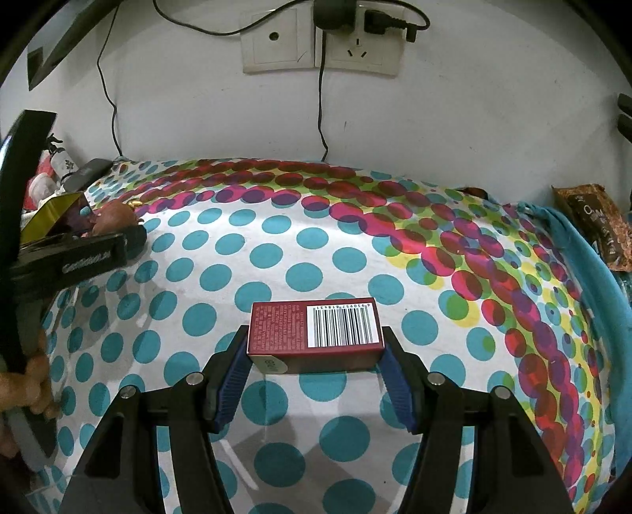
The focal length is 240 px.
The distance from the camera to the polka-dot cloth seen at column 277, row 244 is 18.4 cm.
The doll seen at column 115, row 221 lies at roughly 13.9 cm from the camera.
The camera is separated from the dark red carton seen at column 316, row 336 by 10.4 cm.
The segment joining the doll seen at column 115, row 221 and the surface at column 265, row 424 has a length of 17.8 cm.
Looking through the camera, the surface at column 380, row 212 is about 21.0 cm away.
